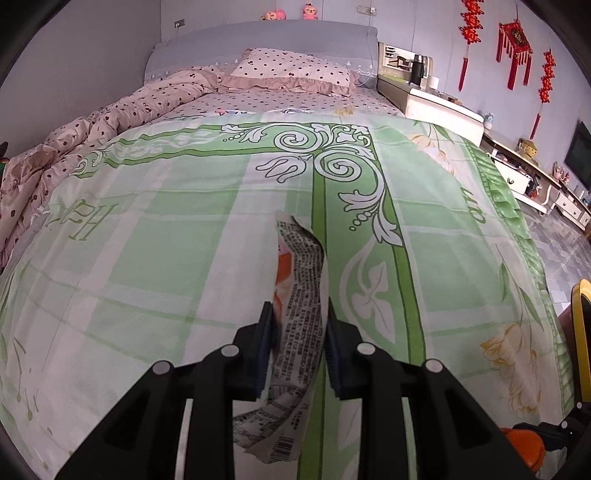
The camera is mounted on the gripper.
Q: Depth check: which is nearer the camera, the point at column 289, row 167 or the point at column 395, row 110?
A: The point at column 289, row 167 is closer to the camera.
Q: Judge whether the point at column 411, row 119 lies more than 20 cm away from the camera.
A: yes
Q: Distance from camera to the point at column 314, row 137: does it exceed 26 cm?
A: yes
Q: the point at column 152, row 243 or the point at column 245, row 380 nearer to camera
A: The point at column 245, row 380 is nearer.
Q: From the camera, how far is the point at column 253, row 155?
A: Roughly 31.6 cm from the viewpoint.
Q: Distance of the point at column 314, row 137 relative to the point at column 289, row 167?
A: roughly 8.9 cm
